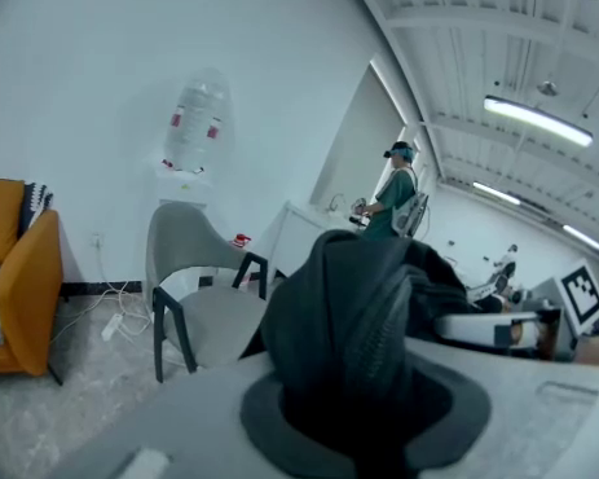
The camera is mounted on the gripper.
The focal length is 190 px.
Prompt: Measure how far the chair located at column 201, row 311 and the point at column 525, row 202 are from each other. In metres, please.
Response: 5.752

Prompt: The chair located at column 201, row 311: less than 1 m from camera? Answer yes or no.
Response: yes

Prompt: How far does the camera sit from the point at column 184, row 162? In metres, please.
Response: 0.944

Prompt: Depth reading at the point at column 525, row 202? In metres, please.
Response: 2.495

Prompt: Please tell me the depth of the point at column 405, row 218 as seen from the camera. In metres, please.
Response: 1.441

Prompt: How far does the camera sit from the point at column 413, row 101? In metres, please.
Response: 2.227

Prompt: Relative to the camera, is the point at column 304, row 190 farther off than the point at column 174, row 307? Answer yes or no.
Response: yes

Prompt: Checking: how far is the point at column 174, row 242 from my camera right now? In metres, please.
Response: 0.778

